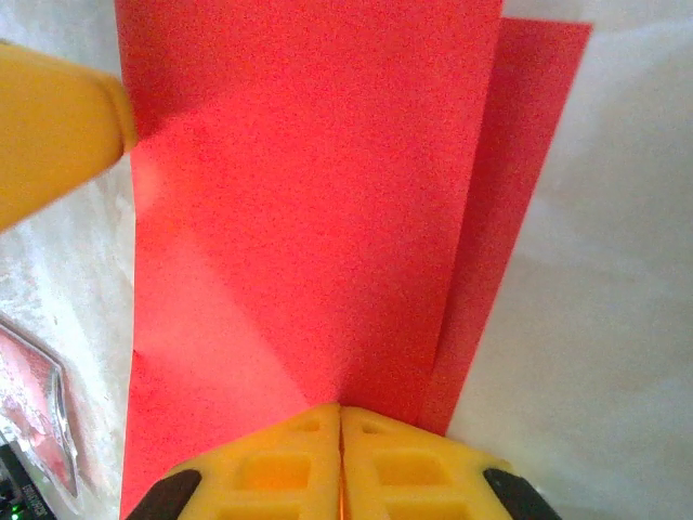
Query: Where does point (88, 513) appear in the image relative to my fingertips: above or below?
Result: Below.
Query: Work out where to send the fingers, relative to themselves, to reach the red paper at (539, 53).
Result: Right by 2.4 centimeters, up by 7.3 centimeters, back by 0.8 centimeters.
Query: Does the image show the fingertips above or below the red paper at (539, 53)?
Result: Below.
